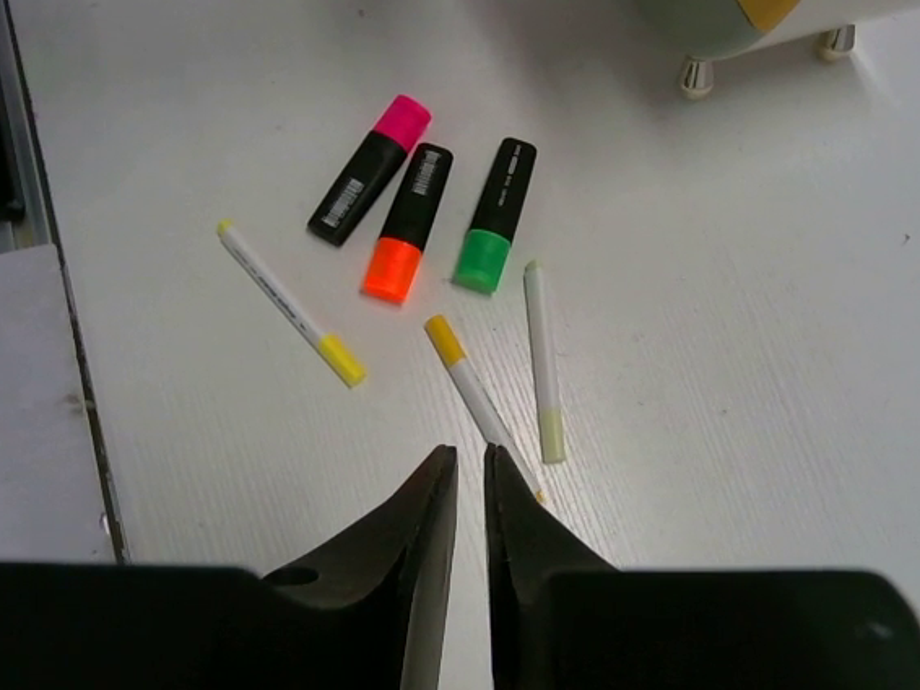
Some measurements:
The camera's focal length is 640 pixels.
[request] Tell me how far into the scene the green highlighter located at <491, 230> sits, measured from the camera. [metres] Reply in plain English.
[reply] Close to 0.381 m.
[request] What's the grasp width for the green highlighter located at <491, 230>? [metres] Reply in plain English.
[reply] Around 0.027 m, I'd say.
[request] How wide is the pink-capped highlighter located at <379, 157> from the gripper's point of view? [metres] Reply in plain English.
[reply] 0.027 m, roughly.
